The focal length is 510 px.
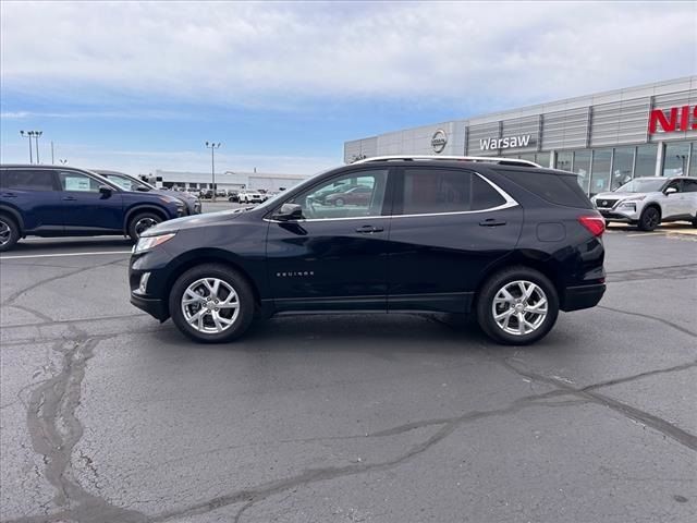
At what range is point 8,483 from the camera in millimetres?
2736

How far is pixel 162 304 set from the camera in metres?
4.94

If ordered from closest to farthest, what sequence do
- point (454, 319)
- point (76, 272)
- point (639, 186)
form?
point (454, 319), point (76, 272), point (639, 186)

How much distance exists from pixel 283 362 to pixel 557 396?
224 centimetres

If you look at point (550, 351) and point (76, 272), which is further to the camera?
point (76, 272)

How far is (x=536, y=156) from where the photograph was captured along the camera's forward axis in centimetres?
3048

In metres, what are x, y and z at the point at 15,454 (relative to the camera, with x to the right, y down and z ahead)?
(-1.95, 1.13, 3.01)

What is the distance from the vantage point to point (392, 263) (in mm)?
4836

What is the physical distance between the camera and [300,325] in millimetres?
5645

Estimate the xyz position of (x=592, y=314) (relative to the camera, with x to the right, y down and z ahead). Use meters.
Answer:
(2.97, 0.64, 6.22)

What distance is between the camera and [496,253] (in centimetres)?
484

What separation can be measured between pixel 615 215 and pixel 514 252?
547 inches

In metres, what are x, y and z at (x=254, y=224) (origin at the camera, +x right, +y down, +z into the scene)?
(-0.89, -0.35, 4.85)

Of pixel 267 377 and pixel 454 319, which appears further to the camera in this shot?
pixel 454 319

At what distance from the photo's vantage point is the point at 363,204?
4.93 metres

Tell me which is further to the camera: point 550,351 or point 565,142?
point 565,142

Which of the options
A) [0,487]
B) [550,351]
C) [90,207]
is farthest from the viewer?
[90,207]

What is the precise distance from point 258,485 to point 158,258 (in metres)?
2.78

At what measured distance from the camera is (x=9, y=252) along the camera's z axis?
11.2 metres

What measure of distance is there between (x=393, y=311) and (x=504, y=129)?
3044 cm

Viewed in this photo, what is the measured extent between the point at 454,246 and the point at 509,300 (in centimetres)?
74

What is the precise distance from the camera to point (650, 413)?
358 cm

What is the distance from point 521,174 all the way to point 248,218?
271 cm
